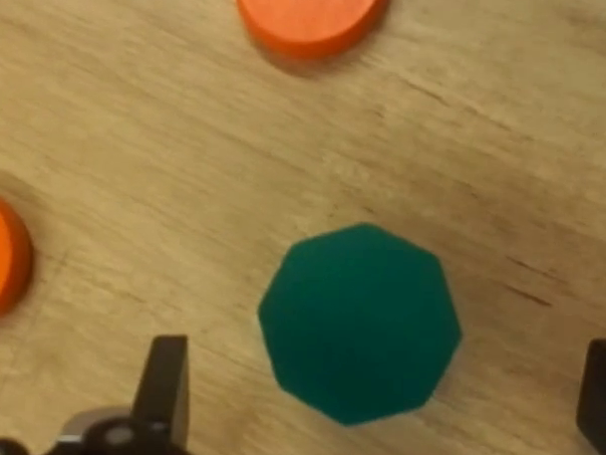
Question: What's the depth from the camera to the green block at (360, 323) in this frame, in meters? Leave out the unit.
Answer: 0.139

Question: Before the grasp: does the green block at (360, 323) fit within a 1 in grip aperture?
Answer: No.

